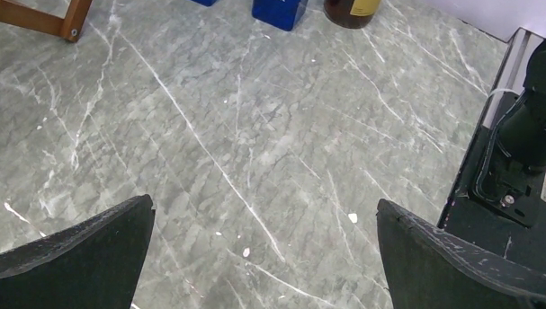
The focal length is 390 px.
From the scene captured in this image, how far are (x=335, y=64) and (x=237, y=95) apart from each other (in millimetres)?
140

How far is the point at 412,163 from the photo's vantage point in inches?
16.33

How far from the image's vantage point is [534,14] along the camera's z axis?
599mm

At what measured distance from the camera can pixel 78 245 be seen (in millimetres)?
95

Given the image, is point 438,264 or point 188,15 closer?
point 438,264

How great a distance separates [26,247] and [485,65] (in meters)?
0.601

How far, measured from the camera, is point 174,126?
1.286 feet

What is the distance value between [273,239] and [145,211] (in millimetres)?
208

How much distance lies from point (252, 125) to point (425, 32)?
0.330 m

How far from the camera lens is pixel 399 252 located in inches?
4.66

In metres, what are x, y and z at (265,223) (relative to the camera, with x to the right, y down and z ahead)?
(-0.006, 0.061, 0.345)

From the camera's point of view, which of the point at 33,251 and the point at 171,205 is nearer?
the point at 33,251

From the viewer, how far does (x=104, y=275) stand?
0.108 m

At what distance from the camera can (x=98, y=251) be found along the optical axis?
0.104 metres

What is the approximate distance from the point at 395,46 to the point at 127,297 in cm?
50.4

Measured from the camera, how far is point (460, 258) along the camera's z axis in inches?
3.43

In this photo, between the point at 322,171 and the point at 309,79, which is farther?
the point at 309,79

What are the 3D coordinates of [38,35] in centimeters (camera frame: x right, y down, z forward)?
(-26.1, -13.3, 43.6)

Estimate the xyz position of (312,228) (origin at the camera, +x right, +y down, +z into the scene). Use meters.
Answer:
(0.036, 0.067, 0.349)

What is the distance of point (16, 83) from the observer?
392 mm

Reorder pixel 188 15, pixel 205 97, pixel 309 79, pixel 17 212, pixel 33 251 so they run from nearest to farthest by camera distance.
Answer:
pixel 33 251 → pixel 17 212 → pixel 205 97 → pixel 309 79 → pixel 188 15

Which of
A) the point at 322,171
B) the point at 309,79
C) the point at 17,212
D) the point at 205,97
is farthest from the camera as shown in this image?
the point at 309,79

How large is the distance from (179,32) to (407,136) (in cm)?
29.8
